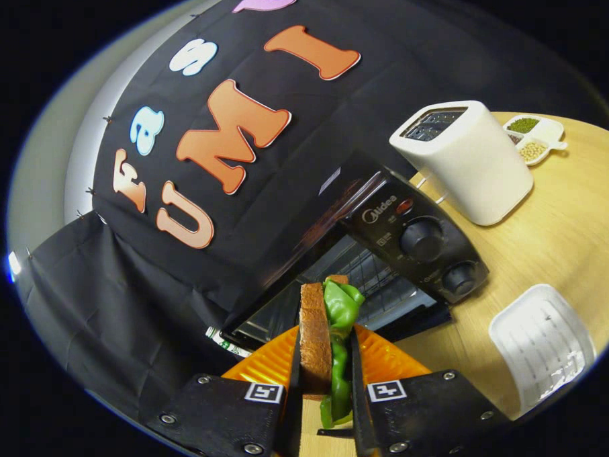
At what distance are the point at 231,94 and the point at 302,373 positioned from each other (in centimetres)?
74.0

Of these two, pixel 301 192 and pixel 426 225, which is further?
pixel 301 192

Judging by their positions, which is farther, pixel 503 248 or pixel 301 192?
pixel 301 192

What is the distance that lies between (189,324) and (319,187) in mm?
961

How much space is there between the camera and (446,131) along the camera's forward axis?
0.612ft

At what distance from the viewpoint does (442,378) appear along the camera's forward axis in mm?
53

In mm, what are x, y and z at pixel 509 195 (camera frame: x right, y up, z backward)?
(249, 52, -179)

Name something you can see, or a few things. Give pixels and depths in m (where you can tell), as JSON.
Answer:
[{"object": "orange plate", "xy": [388, 362], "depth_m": 0.081}, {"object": "rack", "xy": [381, 289]}, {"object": "sandwich", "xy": [326, 342], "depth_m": 0.099}, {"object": "oven", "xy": [401, 254], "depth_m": 0.159}]

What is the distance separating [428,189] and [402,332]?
0.368m

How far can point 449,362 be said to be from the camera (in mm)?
160

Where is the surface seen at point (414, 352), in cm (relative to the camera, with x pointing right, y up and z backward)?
(13.6, -18.1, -21.1)

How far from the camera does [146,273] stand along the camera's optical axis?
0.901 meters

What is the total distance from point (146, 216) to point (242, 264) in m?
0.544

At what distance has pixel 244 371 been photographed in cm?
7.9

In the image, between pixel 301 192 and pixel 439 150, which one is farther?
pixel 301 192

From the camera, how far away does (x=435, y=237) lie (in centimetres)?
13.8

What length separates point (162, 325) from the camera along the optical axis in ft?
2.671

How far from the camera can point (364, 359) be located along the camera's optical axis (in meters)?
0.087
